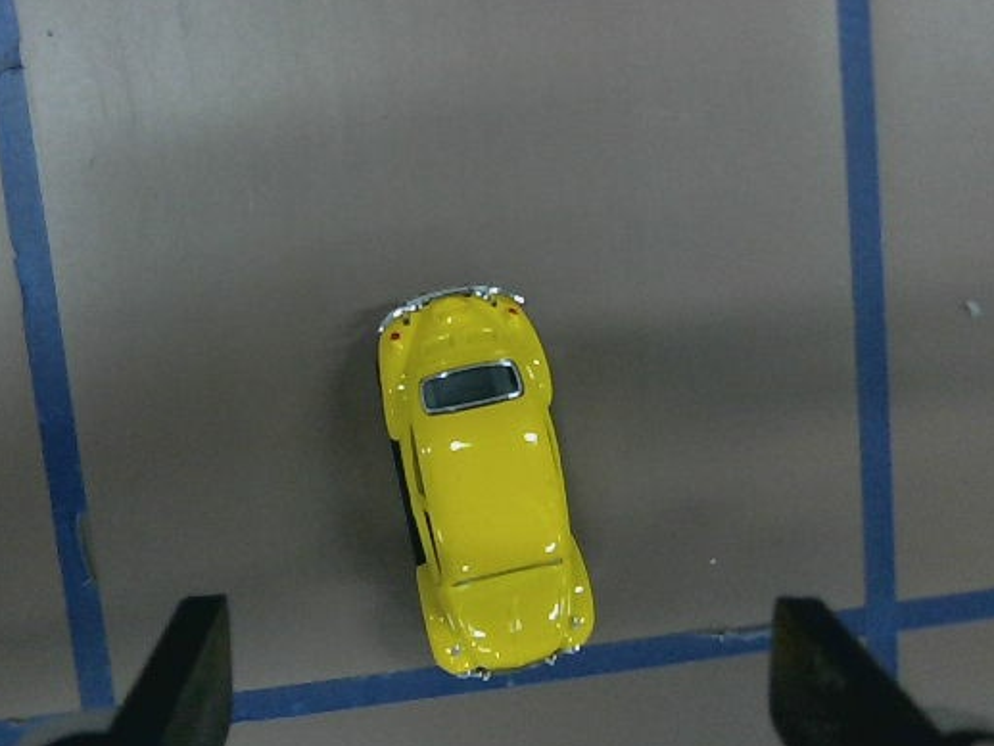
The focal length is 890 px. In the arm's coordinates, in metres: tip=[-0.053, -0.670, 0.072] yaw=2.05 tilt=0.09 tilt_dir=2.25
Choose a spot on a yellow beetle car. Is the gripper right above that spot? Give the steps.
Yellow beetle car: at (482, 488)
Going straight down, the gripper lands at: (451, 499)
Gap right in the image: about 0.009 m
Gap up in the image: about 0.003 m
Image right, in the arm's axes = (cos(yaw), sin(yaw)) = (cos(2.05), sin(2.05)) = (-0.461, 0.887)
Image up, in the arm's axes = (-sin(yaw), cos(yaw)) = (-0.887, -0.461)
Move = gap right * image right + gap up * image up = 0.009 * (-0.461, 0.887) + 0.003 * (-0.887, -0.461) = (-0.007, 0.007) m
New position = tip + move = (-0.053, -0.670) + (-0.007, 0.007) = (-0.060, -0.663) m
Distance to move = sqrt((-0.007)^2 + 0.007^2) = 0.010 m
Lined up (within 0.02 m)? 0.010 < 0.02, so yes
